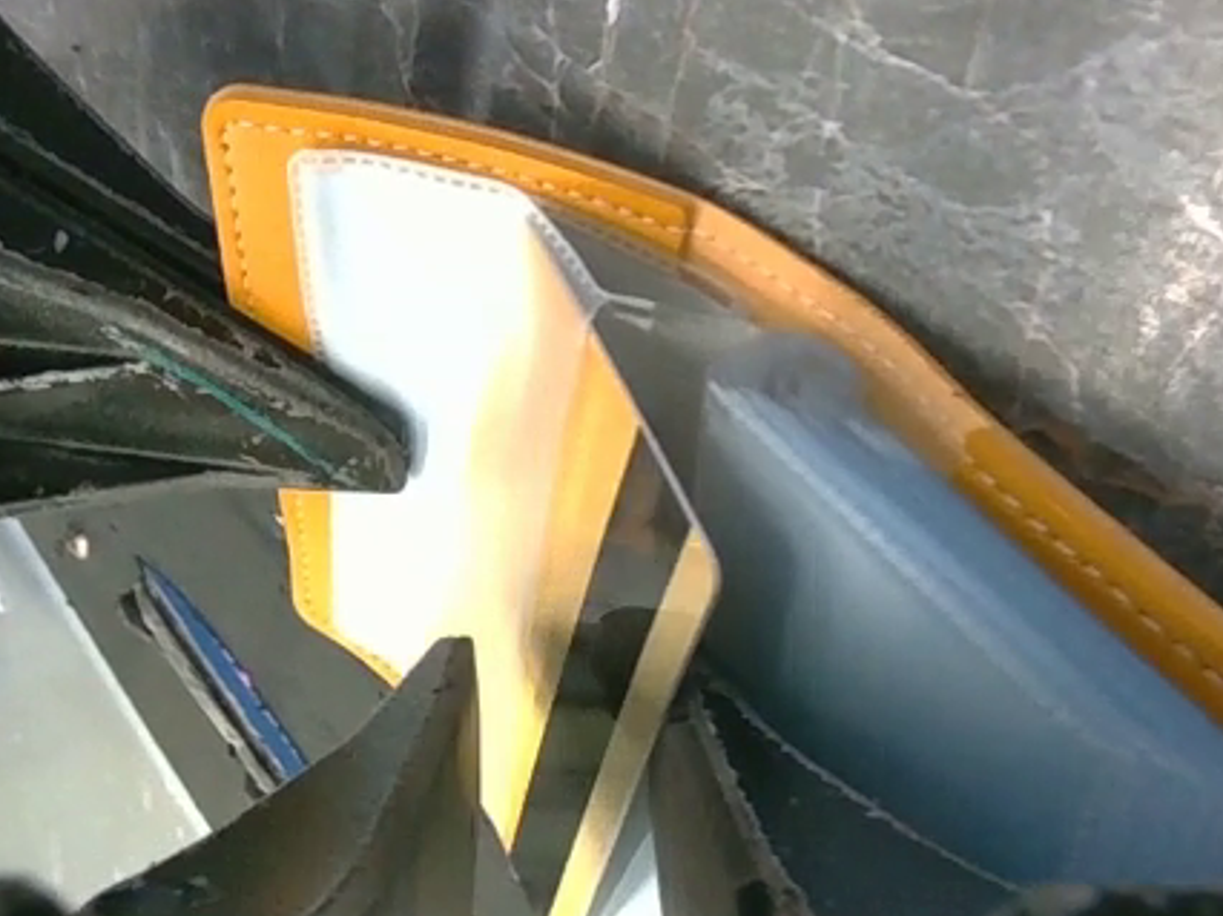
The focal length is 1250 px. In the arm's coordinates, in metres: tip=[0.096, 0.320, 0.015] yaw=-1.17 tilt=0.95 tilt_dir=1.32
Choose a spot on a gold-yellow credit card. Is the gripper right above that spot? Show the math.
Gold-yellow credit card: at (575, 604)
Spot straight below the gripper: (565, 660)
Offset right in the image ≈ 0.012 m
Offset up in the image ≈ 0.015 m
Image right, in the arm's axes = (cos(yaw), sin(yaw)) = (cos(-1.17), sin(-1.17)) = (0.390, -0.921)
Image up, in the arm's axes = (-sin(yaw), cos(yaw)) = (0.921, 0.390)
Move = offset right × image right + offset up × image up = 0.012 × (0.390, -0.921) + 0.015 × (0.921, 0.390) = (0.018, -0.005) m
Goal = tip + move = (0.096, 0.320) + (0.018, -0.005) = (0.114, 0.315) m
Length of the move = √(0.018² + (-0.005)²) = 0.019 m
Lined up (within 0.02 m)? 0.019 < 0.02, so yes
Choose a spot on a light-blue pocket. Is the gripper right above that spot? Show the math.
Light-blue pocket: at (977, 633)
Spot straight below the gripper: (565, 660)
Offset right in the image ≈ 0.059 m
Offset up in the image ≈ 0.028 m
Image right, in the arm's axes = (cos(yaw), sin(yaw)) = (cos(-1.17), sin(-1.17)) = (0.390, -0.921)
Image up, in the arm's axes = (-sin(yaw), cos(yaw)) = (0.921, 0.390)
Move = offset right × image right + offset up × image up = 0.059 × (0.390, -0.921) + 0.028 × (0.921, 0.390) = (0.049, -0.043) m
Goal = tip + move = (0.096, 0.320) + (0.049, -0.043) = (0.145, 0.277) m
Length of the move = √(0.049² + (-0.043)²) = 0.065 m
Lined up (within 0.02 m)? 0.065 ≥ 0.02, so no
